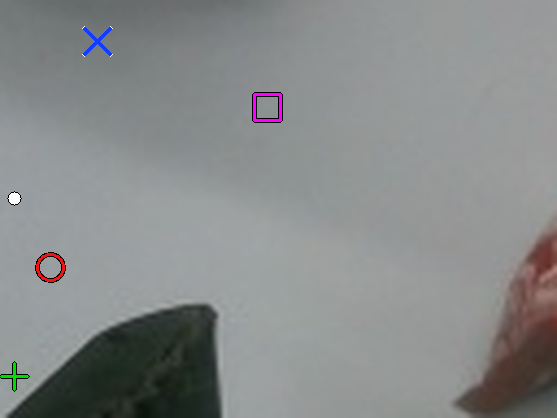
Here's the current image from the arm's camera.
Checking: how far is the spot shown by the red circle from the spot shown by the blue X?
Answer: ~2.9 in.
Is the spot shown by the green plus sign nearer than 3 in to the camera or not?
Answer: No.
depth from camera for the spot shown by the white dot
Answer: ~8.4 in.
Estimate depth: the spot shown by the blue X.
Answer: ~9.8 in.
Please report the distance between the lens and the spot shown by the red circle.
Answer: ~7.7 in.
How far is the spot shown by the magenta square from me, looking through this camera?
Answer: ~8.7 in.
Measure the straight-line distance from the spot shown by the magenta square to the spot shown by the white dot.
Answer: ~2.2 in.
